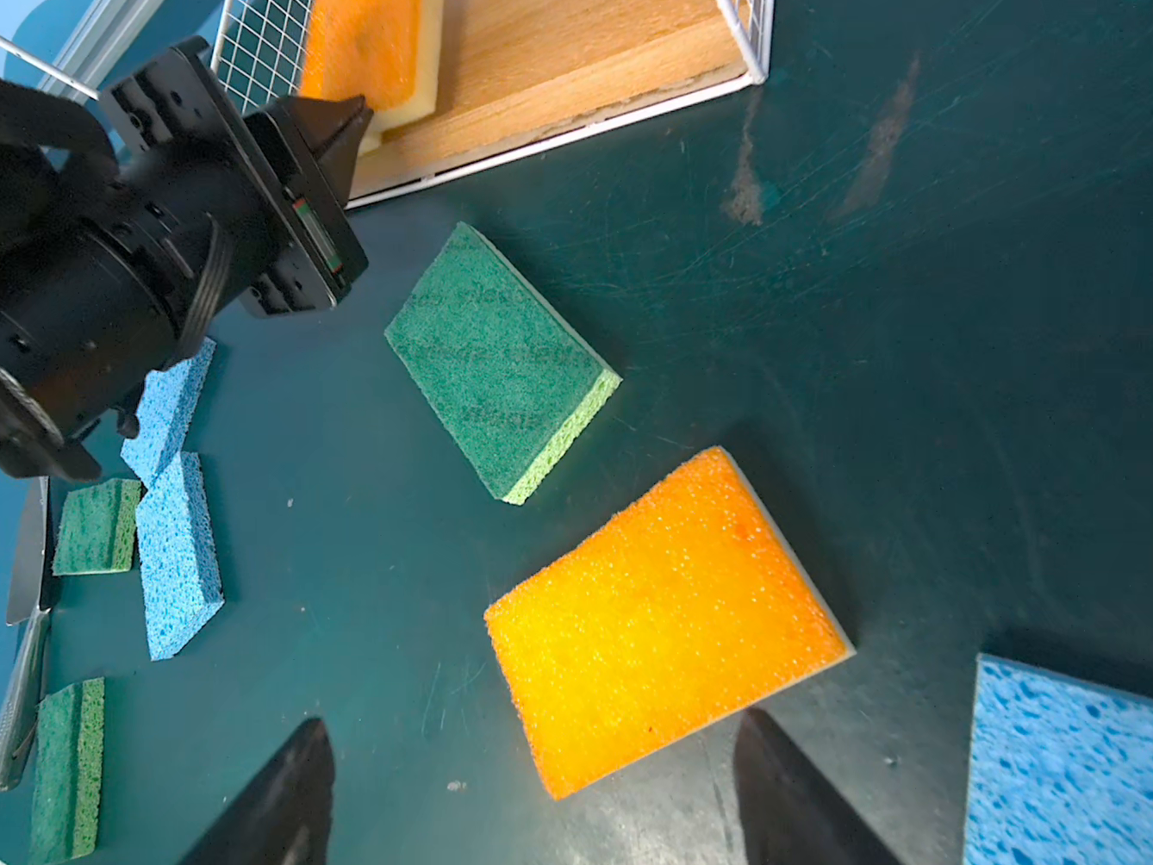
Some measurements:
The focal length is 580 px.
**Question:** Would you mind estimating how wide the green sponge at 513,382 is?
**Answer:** approx. 7.1 cm

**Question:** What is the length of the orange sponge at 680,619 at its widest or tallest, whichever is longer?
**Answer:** approx. 11.4 cm

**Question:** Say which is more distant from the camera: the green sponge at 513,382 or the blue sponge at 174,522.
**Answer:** the blue sponge

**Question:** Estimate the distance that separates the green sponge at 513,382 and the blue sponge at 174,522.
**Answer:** approx. 31.5 cm

